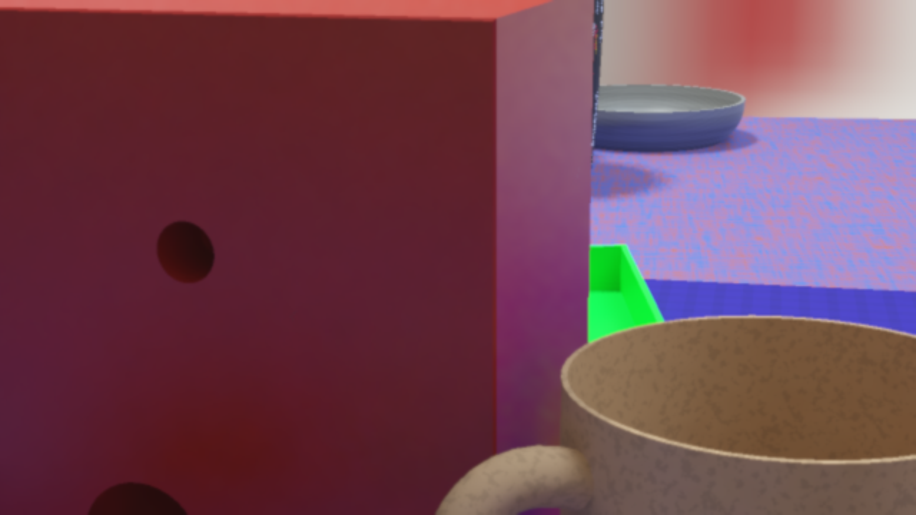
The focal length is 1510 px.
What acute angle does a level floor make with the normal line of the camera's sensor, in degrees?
14°

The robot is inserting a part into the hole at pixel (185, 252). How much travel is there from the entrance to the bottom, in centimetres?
1.7 cm

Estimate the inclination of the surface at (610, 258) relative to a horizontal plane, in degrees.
90°

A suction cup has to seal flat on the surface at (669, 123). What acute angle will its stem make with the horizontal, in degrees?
10°

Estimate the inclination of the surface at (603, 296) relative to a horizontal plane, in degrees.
1°

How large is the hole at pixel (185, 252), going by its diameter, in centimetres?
1.2 cm

